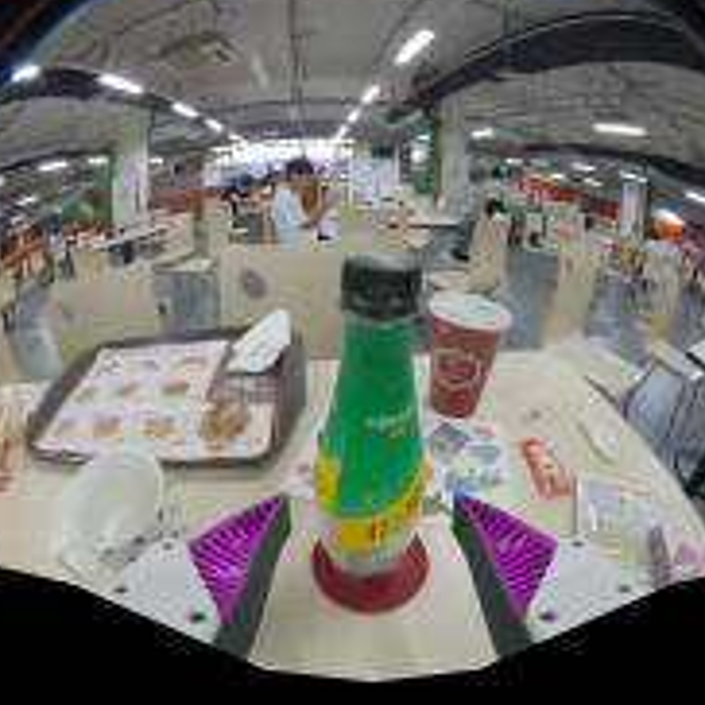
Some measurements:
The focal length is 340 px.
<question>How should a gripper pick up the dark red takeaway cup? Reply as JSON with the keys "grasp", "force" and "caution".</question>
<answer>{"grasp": "around the sides, below the lid", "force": "gentle", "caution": "keep it level in case there is liquid inside"}</answer>
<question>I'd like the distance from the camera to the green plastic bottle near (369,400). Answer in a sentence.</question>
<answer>Along the camera's viewing axis, the green plastic bottle near (369,400) is 119 millimetres out.</answer>
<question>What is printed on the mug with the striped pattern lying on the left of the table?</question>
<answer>The white mug on the left has dark spots on it, not stripes.</answer>
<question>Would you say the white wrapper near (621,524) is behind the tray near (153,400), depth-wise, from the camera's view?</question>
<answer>Nope.</answer>
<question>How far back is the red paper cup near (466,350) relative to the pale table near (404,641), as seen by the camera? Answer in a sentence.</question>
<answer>Along the optical axis, the red paper cup near (466,350) lies beyond the pale table near (404,641) by 163 millimetres.</answer>
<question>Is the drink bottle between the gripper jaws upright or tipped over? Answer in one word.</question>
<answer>Upright</answer>
